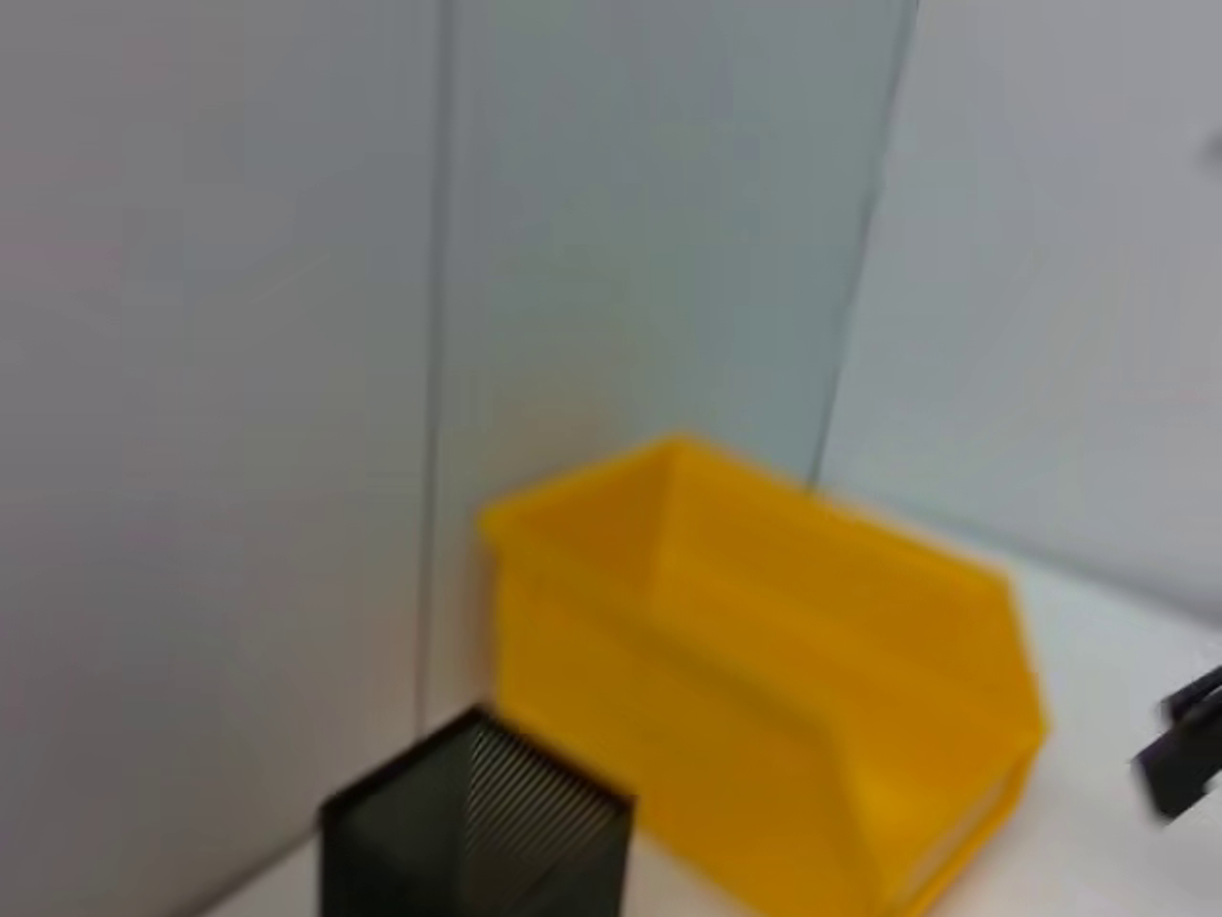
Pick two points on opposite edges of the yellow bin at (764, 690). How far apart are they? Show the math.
True span ≈ 17.2 cm
Opposite edges: (667, 848), (819, 500)
Span in pixels = √((819 - 667)² + (848 - 500)²) = 380 px
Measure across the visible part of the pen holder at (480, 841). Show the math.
True span ≈ 9.7 cm
Opposite edges: (321, 811), (632, 811)
Span in pixels = 632 - 321 = 311 px
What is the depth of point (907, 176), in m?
0.732
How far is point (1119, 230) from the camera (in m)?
0.669
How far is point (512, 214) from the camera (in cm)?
46.8
